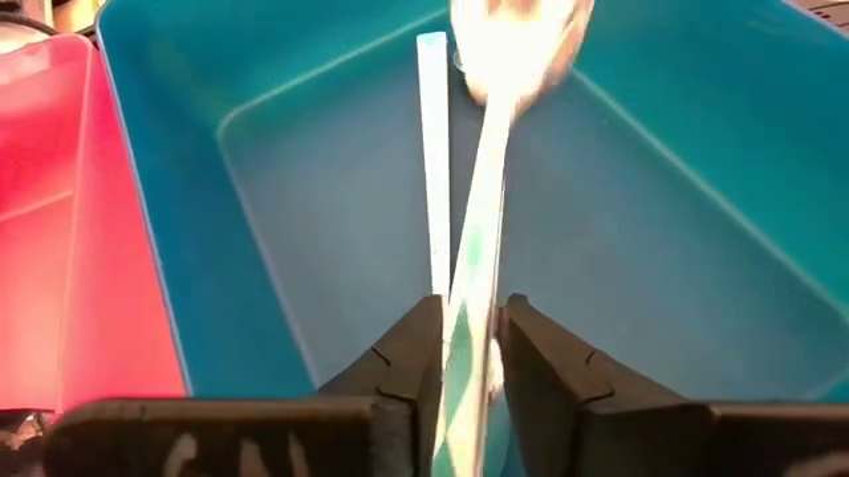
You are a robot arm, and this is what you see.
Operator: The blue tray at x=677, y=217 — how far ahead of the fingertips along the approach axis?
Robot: 2.2in.
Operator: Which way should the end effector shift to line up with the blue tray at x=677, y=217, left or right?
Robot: Right.
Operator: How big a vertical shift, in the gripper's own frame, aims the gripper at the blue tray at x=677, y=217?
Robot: Up 0.3in.
